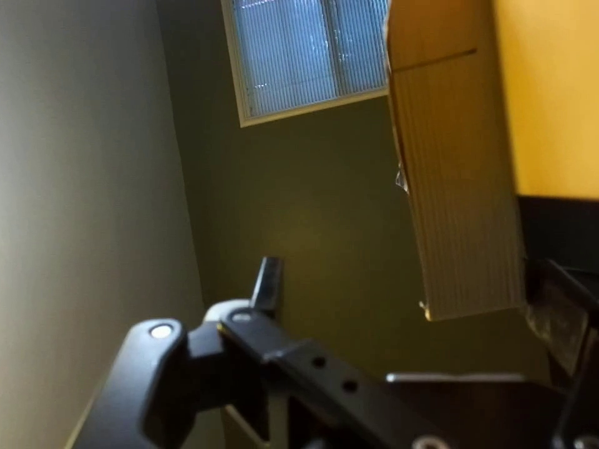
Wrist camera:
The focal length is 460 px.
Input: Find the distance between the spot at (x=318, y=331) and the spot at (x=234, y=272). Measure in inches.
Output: 27.8
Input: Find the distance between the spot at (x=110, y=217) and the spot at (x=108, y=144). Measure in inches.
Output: 16.0
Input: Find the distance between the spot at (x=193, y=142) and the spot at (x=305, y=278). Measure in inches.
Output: 49.3
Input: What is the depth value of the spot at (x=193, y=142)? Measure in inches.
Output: 128.8
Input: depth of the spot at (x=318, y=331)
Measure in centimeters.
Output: 303.0
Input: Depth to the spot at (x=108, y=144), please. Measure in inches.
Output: 101.6
